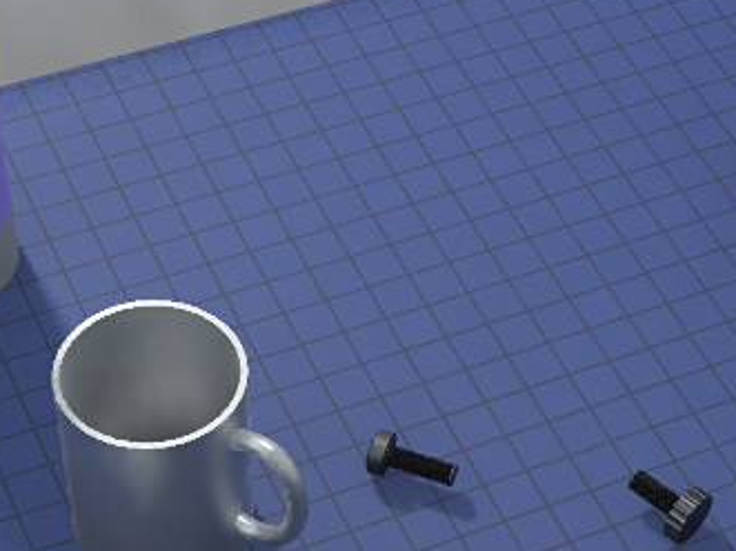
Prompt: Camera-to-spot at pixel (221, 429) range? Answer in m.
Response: 0.965m

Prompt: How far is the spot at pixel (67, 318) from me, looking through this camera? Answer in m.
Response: 1.150m

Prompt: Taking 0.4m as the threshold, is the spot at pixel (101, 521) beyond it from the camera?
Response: yes

